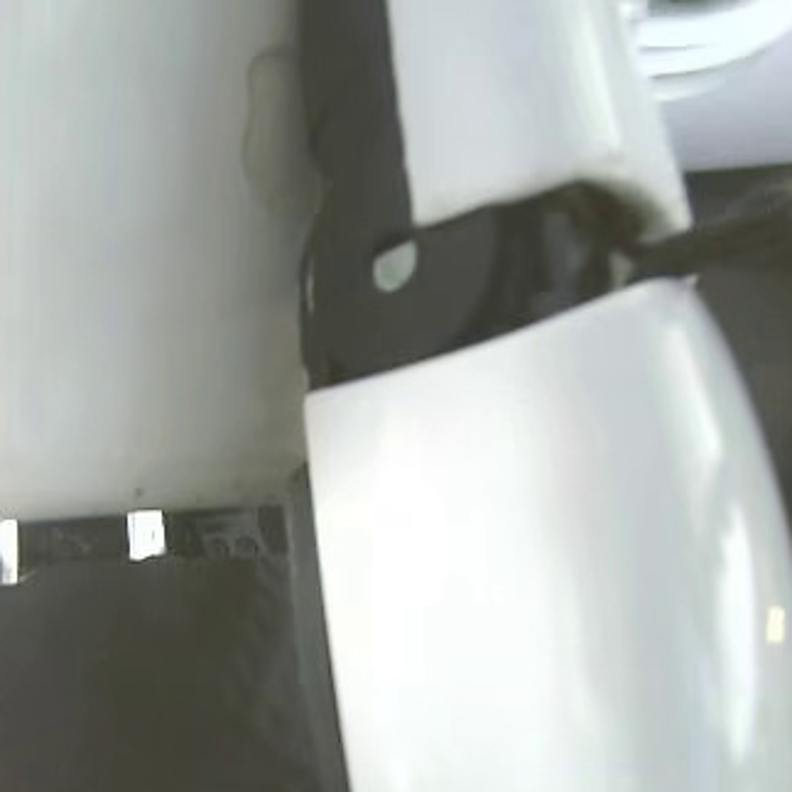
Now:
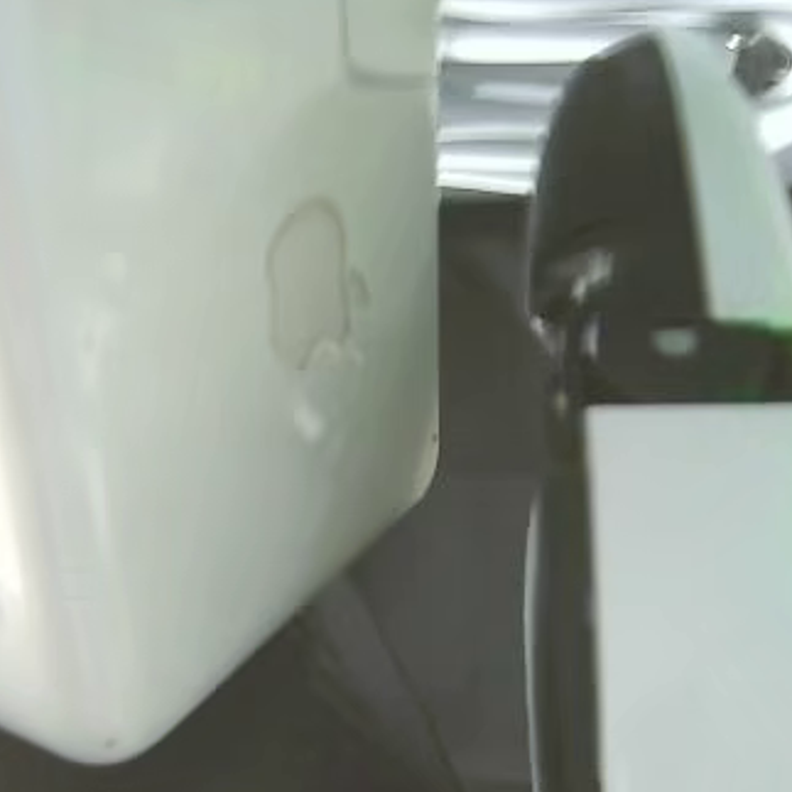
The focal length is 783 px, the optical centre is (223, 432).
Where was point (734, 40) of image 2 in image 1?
out of view
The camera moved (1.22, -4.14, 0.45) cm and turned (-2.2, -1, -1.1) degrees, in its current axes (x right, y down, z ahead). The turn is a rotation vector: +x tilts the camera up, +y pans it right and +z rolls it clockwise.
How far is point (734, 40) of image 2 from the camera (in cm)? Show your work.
Match in image 1: out of view, so can't triangulate
Depth ~ 18.3 cm
